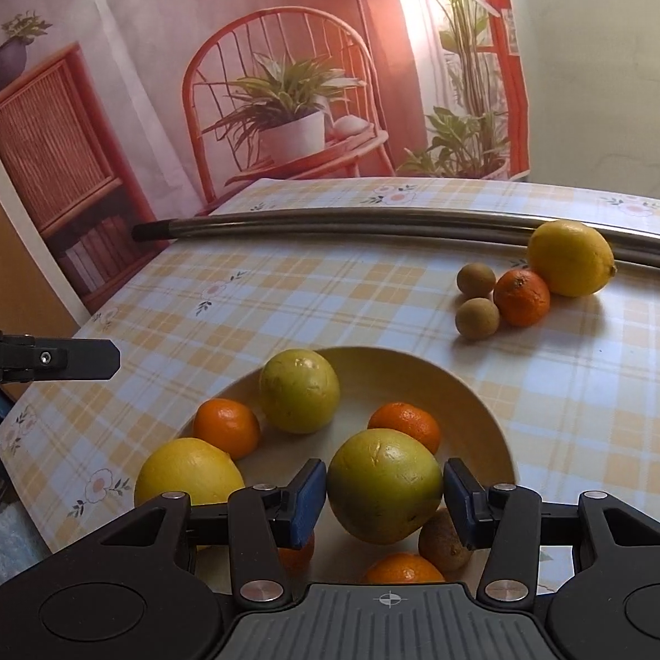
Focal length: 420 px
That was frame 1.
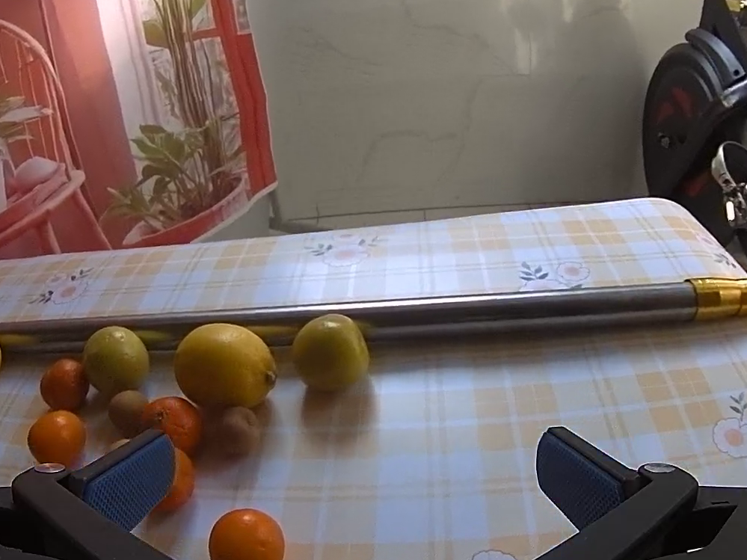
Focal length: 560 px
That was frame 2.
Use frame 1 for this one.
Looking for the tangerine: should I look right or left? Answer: Right.
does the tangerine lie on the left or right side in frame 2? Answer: Left.
